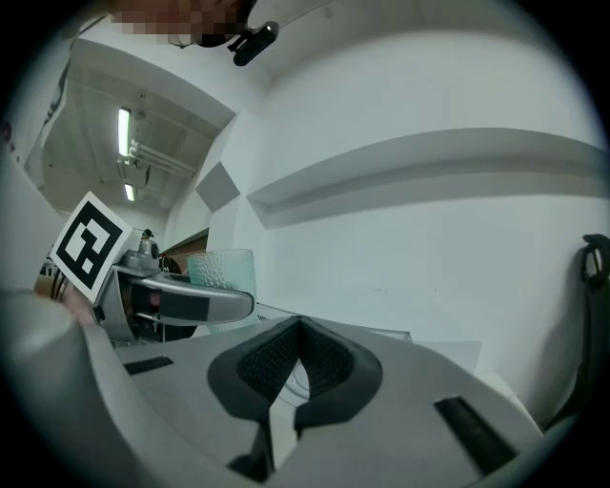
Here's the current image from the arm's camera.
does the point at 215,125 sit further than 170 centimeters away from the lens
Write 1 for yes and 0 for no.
0
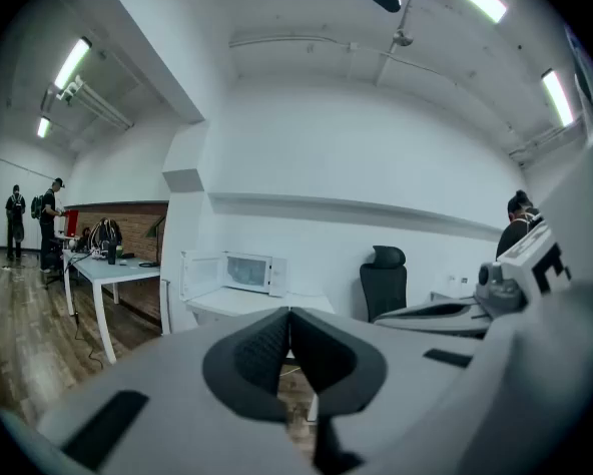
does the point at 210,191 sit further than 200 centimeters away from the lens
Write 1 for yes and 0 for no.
0
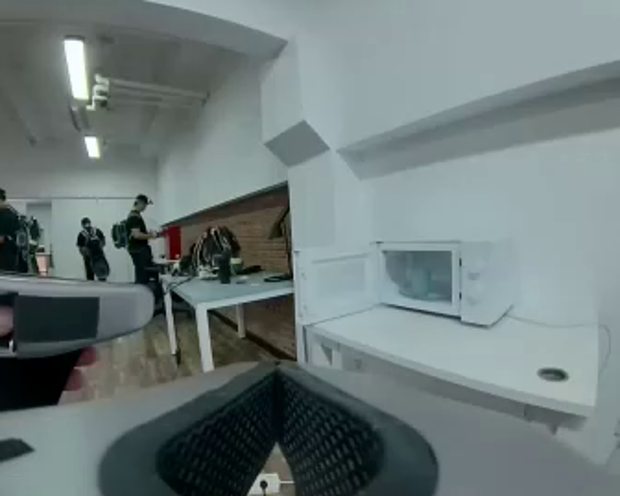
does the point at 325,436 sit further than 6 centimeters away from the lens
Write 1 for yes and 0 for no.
1
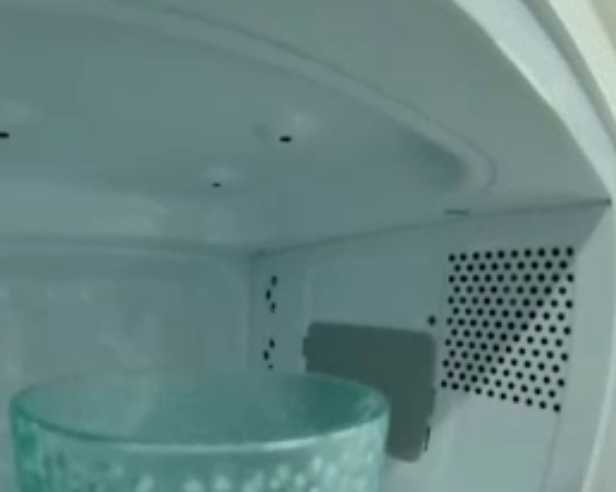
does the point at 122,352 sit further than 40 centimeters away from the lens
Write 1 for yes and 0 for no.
0
